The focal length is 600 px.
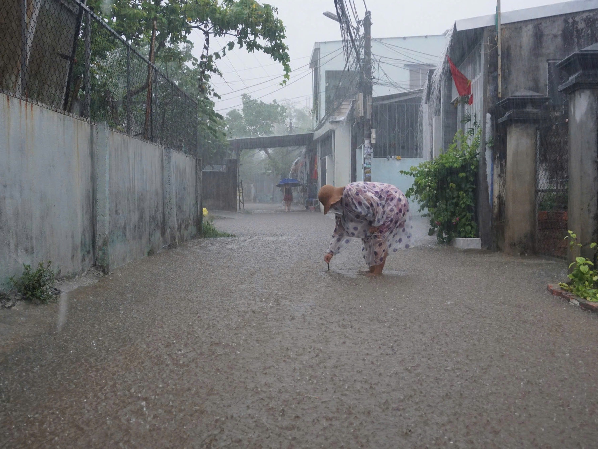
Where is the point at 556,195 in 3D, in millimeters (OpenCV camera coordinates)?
(3680, -421, 8520)

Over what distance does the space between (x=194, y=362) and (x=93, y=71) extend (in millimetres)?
4714

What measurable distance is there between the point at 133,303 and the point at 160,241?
4171 millimetres

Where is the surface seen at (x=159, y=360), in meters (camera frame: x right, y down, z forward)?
(-0.86, 0.84, 3.71)

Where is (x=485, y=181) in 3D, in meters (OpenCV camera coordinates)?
(3.06, -0.70, 9.78)

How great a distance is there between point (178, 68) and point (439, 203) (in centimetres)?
766

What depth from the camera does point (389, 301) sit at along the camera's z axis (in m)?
5.53

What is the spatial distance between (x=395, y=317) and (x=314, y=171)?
27778 mm

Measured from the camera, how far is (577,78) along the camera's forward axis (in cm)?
594

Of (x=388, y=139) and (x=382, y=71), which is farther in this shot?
(x=382, y=71)

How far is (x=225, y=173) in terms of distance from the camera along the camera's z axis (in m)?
28.8

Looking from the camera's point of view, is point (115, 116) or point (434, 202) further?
point (434, 202)

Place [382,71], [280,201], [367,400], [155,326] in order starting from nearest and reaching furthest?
[367,400]
[155,326]
[382,71]
[280,201]

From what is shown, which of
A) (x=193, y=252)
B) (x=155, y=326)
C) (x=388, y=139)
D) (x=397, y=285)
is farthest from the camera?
(x=388, y=139)

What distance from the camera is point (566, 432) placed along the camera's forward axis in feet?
8.68

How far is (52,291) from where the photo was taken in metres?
5.32

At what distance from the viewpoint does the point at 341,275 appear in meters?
7.18

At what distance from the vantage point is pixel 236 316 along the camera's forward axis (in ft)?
16.4

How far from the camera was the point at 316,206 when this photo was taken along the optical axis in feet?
98.8

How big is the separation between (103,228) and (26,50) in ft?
6.74

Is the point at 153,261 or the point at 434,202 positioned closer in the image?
the point at 153,261

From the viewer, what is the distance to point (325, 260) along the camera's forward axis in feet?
24.2

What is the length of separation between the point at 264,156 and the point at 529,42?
5517cm
